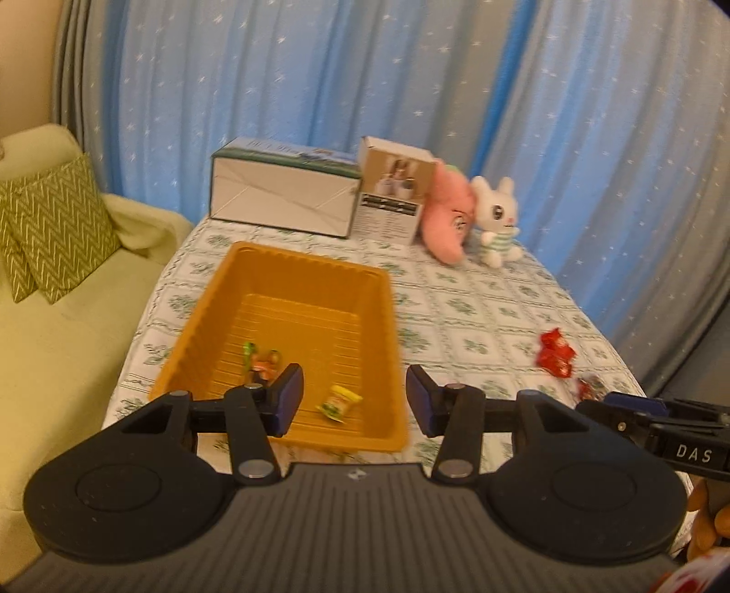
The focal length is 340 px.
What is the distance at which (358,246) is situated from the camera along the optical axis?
0.639m

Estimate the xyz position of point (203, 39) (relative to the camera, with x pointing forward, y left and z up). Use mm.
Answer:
(736, 457, 745)

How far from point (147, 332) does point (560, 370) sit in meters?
0.567

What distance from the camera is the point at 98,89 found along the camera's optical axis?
2.607ft

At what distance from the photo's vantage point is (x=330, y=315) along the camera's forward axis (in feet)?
1.510

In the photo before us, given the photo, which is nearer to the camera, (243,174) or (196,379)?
(196,379)

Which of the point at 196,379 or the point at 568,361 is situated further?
the point at 568,361

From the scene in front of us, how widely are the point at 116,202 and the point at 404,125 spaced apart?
972mm

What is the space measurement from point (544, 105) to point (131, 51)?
4.200 ft

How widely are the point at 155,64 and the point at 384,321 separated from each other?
1.117m

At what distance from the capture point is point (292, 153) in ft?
2.057

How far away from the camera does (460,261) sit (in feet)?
2.090

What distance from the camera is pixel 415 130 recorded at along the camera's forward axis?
0.823 metres

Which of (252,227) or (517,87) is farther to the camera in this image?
(517,87)

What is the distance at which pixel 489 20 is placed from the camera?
1.893 ft

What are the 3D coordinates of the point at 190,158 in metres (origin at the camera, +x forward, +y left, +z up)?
(0.966, 0.546, 0.427)

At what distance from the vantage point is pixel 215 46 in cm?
74.8
